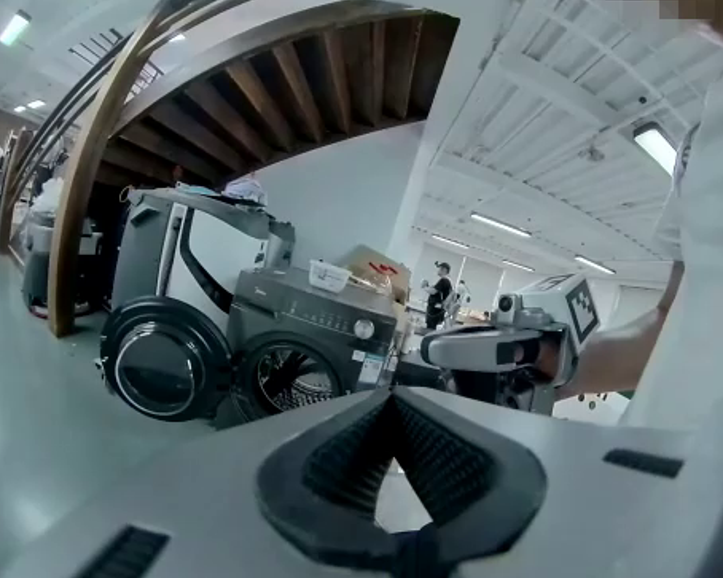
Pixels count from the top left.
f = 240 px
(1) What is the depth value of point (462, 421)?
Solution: 7.4 centimetres
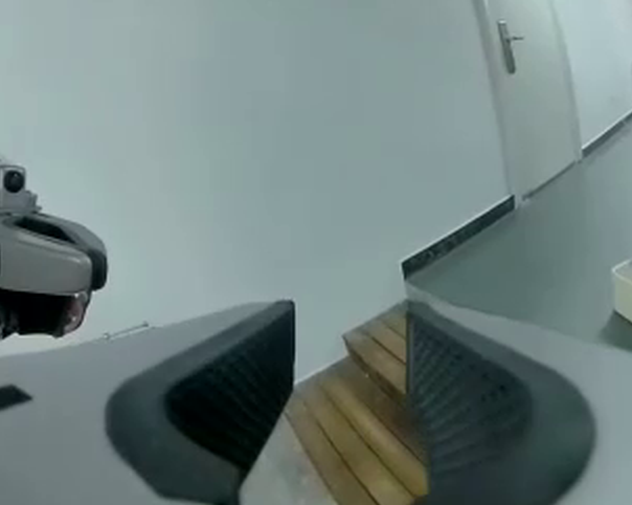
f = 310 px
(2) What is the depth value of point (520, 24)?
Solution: 140.4 centimetres
